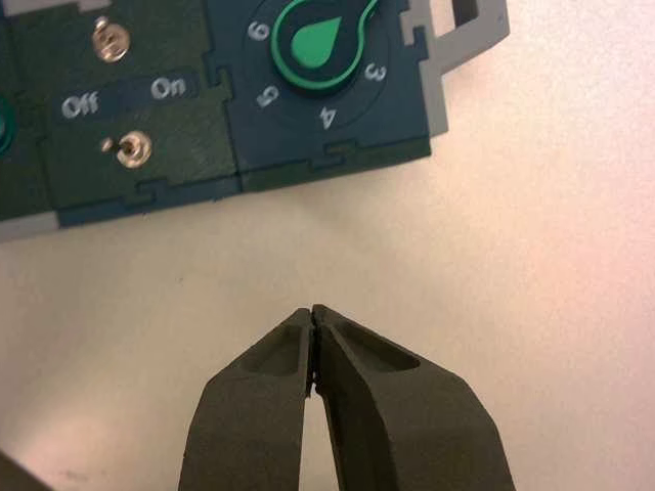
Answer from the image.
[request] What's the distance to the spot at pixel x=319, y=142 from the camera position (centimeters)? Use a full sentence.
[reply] Seen from the camera, the spot at pixel x=319, y=142 lies at a depth of 22.4 centimetres.
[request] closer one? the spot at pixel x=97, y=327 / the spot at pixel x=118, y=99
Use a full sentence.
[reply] Between the spot at pixel x=97, y=327 and the spot at pixel x=118, y=99, the one closer to the camera is the spot at pixel x=118, y=99.
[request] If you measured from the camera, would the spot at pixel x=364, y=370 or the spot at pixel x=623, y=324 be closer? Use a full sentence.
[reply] Looking at the spot at pixel x=364, y=370 and the spot at pixel x=623, y=324, the camera sits closer to the spot at pixel x=364, y=370.
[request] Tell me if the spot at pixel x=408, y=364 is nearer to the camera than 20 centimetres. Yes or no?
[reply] yes
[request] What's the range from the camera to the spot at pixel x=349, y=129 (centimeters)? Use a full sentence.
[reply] Relative to the camera, the spot at pixel x=349, y=129 sits at a depth of 22.4 centimetres.
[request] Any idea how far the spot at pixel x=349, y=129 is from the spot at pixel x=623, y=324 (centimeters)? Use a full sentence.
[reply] Taking depth into account, the spot at pixel x=349, y=129 and the spot at pixel x=623, y=324 are 26.6 centimetres apart.
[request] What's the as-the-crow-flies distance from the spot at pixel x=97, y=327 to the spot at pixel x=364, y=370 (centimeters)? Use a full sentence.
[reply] Measured in 3D, the distance from the spot at pixel x=97, y=327 to the spot at pixel x=364, y=370 is 28.8 centimetres.
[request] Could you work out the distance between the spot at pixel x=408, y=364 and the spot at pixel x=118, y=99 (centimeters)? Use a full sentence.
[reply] The spot at pixel x=118, y=99 lies at a distance from the spot at pixel x=408, y=364 of about 20.1 centimetres.
